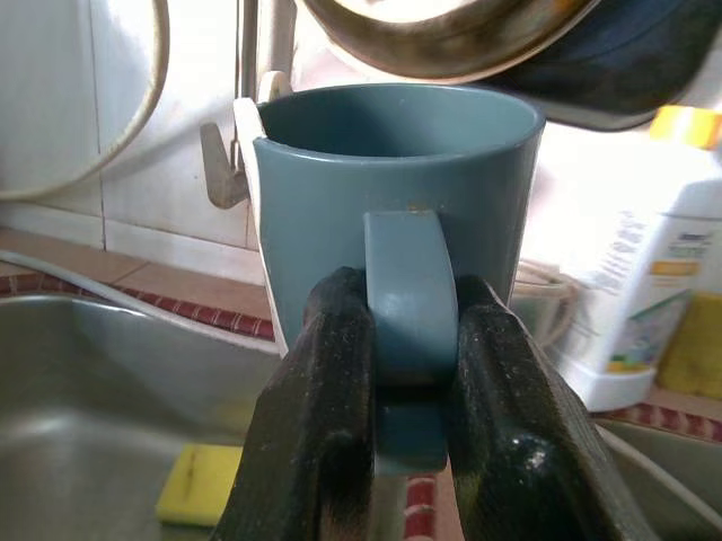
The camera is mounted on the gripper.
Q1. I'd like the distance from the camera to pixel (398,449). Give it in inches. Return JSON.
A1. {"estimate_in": 3.3}

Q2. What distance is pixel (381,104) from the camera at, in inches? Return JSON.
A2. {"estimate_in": 6.6}

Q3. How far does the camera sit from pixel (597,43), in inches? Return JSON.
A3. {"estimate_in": 12.1}

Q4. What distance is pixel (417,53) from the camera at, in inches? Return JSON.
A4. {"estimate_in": 12.7}

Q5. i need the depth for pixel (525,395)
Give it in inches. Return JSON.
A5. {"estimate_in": 2.4}

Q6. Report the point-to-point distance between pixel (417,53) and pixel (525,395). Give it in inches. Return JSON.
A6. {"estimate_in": 12.3}

